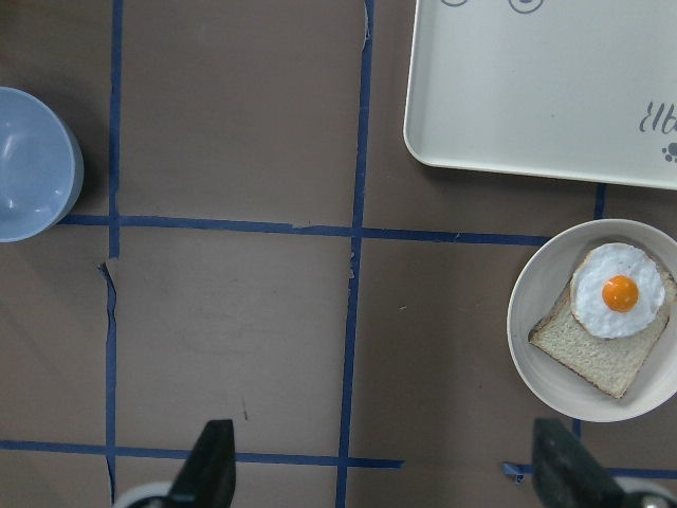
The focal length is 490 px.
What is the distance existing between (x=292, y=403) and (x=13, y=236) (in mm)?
303

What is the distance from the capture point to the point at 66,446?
50.5 cm

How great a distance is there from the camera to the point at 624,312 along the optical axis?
468mm

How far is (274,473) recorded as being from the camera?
0.508 meters

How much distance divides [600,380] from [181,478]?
475 millimetres

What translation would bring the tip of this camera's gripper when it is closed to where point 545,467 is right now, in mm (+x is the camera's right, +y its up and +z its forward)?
(44, -1, -24)

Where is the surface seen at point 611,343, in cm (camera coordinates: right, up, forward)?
(26.5, -8.6, 48.1)

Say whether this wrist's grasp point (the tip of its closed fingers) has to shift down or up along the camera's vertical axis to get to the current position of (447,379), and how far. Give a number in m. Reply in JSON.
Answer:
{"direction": "down", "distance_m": 0.069}

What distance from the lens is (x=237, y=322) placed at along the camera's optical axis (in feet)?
1.624

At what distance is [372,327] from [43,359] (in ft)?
1.101

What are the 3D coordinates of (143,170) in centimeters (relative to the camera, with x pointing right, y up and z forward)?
(-19.5, 8.4, 48.2)

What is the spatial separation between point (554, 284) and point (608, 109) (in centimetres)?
17.8

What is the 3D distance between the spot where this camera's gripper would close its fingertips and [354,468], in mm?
384

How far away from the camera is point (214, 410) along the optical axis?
502 mm

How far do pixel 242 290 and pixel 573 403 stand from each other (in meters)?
0.348

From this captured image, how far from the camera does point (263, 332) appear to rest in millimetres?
496

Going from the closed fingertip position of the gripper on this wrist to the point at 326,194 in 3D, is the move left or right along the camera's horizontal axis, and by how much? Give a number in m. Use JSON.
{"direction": "left", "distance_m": 0.027}

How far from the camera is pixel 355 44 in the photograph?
47.3cm

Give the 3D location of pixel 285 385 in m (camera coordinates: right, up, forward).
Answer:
(-0.058, -0.132, 0.500)

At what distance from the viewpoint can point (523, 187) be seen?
1.594ft

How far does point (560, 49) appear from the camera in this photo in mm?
473

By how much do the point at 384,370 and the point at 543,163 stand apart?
10.21 inches
